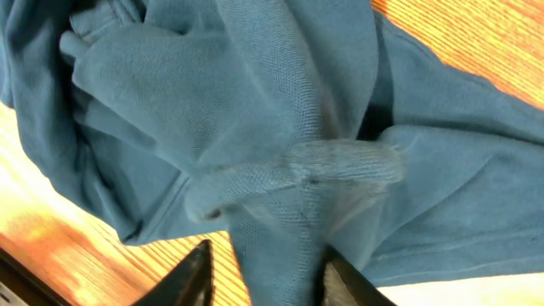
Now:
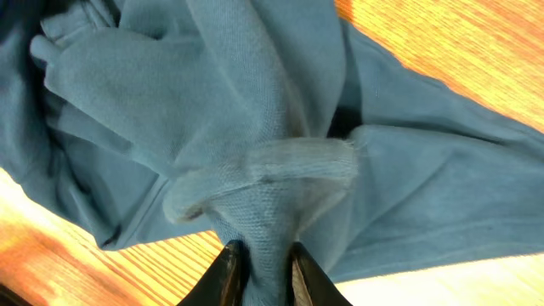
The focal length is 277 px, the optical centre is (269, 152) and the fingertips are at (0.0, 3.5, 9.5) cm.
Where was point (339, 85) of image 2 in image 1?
[371, 83]
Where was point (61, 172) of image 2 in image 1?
[87, 167]
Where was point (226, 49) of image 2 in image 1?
[254, 45]
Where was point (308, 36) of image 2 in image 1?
[340, 30]
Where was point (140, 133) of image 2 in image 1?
[163, 130]
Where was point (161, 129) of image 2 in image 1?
[185, 126]
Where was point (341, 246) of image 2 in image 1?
[368, 250]
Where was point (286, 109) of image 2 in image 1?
[320, 111]
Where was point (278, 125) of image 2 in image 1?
[310, 129]
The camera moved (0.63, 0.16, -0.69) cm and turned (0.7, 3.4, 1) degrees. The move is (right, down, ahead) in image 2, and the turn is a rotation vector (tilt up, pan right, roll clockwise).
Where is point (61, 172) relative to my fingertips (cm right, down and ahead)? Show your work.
Match in image 1: (87, 167)
Lens distortion: small
Without the rotation = (87, 167) rotated by (-0.7, -3.4, -1) degrees = (63, 175)
Parallax in y = 175 - 172 = 3 px, too small to triangulate
Depth by eye: about 23.7 cm
Right of the camera: about -18.0 cm
Down from the camera: about 1.7 cm
From the fingertips = (right, down, depth) - fingertips = (-18.0, 1.7, 23.7) - (0.0, 3.5, 9.5) = (-18.0, -1.8, 14.2) cm
Between the fingers? no
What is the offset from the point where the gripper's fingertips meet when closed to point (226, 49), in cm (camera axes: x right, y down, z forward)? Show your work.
Match in image 1: (254, 45)
Lens distortion: small
Without the rotation = (254, 45) rotated by (-0.7, -3.4, -1) degrees = (236, 49)
Parallax in x = 236 - 226 = 10 px
Pixels from centre = 236 - 269 = -33 px
Depth = (focal length * move right - pixels from centre * move ahead) / parallax = (277 * 0.63 - (-33) * (-0.69)) / 10 = (174.51 - 22.77) / 10 = 151.74 / 10 = 15.2 cm
Right of the camera = (x - centre x) * depth / focal length = (226 - 269) * 15.2 / 277 = -2.4 cm
Down from the camera = (y - centre y) * depth / focal length = (49 - 152) * 15.2 / 277 = -5.7 cm
From the fingertips = (right, down, depth) - fingertips = (-2.4, -5.7, 15.2) - (0.0, 3.5, 9.5) = (-2.4, -9.2, 5.7) cm
Between the fingers? no
